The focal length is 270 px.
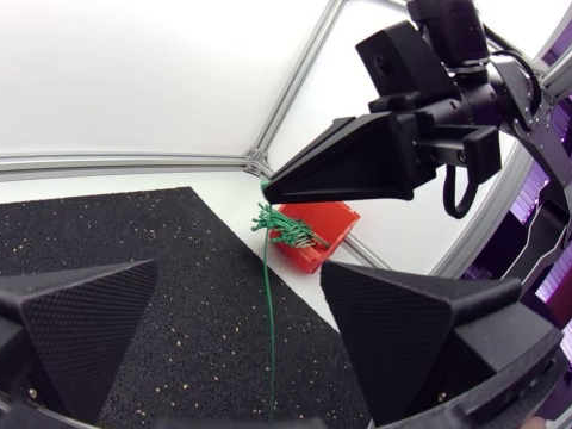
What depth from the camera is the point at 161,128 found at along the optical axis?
569mm

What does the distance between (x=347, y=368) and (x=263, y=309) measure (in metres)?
0.179

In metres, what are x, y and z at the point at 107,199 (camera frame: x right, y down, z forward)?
(-0.314, -0.023, 0.405)

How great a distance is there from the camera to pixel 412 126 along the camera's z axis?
5.09 inches

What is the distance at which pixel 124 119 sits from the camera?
0.471 meters

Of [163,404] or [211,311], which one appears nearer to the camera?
[163,404]

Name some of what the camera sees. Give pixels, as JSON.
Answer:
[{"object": "tie", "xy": [271, 322]}]

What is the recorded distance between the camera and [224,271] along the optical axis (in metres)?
0.440

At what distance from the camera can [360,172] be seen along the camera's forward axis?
151 mm

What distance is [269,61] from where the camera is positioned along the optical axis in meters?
0.698

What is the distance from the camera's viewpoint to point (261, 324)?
1.269 feet

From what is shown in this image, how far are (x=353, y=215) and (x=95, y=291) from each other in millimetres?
674

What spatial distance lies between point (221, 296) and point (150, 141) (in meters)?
0.414

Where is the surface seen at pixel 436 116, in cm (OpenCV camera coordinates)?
(9.4, -5.6, 13.8)

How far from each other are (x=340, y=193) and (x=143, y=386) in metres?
0.269

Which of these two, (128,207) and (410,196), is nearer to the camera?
(410,196)

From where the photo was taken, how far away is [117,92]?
416 mm

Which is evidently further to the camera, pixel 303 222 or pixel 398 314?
pixel 303 222
